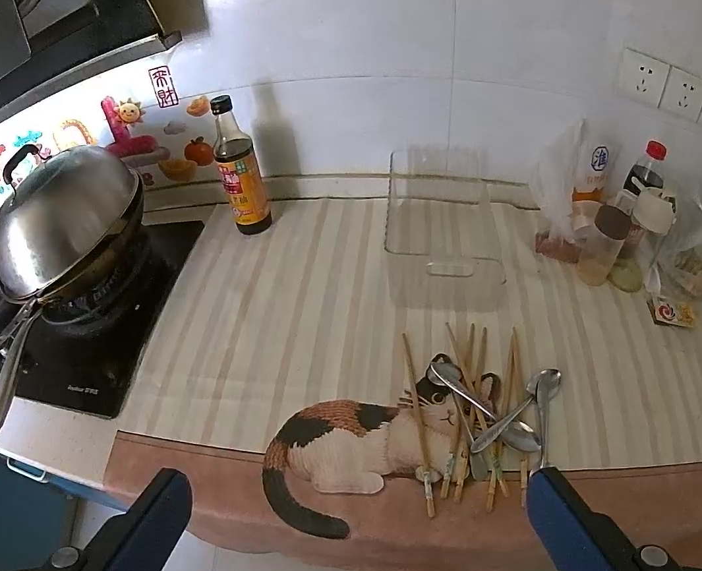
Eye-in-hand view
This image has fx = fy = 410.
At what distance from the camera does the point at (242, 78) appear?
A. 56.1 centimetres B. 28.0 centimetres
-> A. 56.1 centimetres
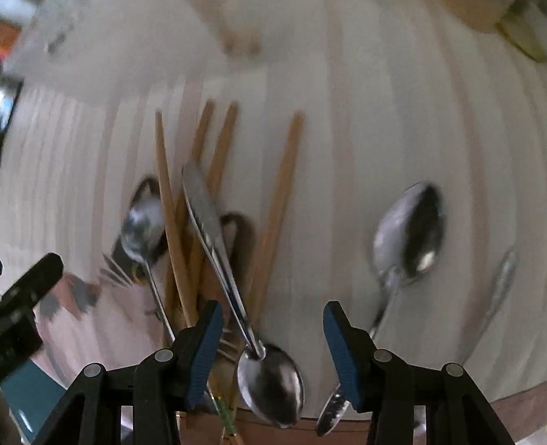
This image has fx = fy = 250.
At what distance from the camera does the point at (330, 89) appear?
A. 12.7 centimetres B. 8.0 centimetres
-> A. 12.7 centimetres
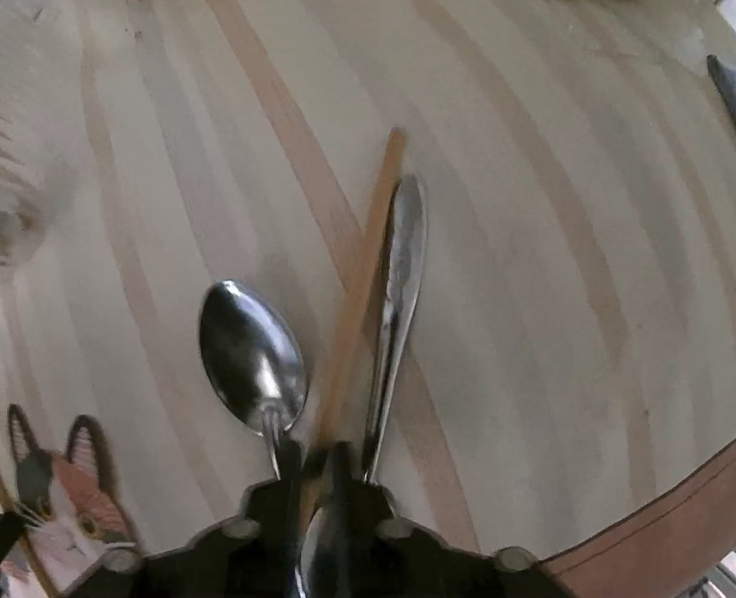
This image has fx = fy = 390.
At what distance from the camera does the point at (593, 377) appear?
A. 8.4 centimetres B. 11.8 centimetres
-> B. 11.8 centimetres
